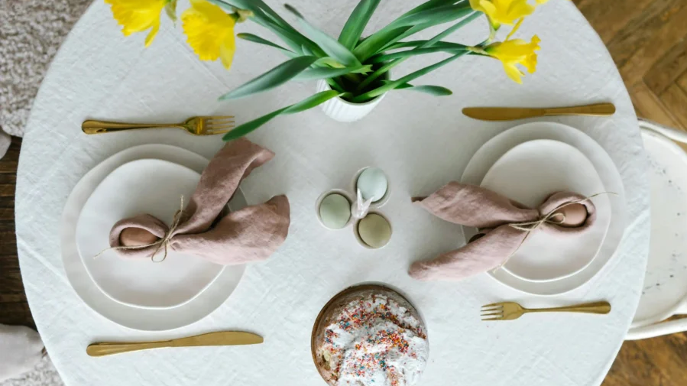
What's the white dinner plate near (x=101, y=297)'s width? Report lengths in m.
0.248 metres

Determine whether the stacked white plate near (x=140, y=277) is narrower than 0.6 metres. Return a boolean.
true

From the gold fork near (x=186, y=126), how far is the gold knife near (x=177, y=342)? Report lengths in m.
0.282 metres

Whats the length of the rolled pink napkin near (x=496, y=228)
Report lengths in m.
0.245 metres

